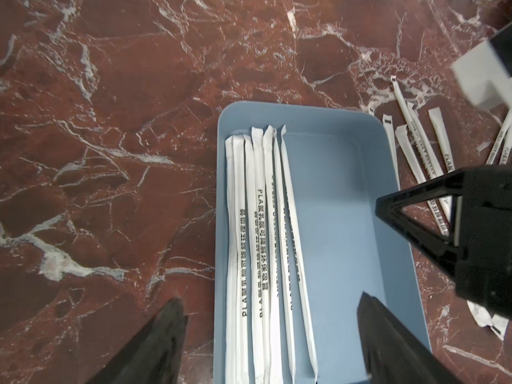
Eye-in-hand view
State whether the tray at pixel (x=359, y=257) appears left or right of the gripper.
In this image, the tray sits on the gripper's right.

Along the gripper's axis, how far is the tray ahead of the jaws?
The forward distance from the fingertips along the gripper's pointing direction to the tray is 0.123 m.

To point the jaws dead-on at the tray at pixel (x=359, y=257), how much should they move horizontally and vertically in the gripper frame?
The in-plane displacement from the gripper axis to the tray at pixel (x=359, y=257) amounts to 0.093 m to the right and 0.099 m down.

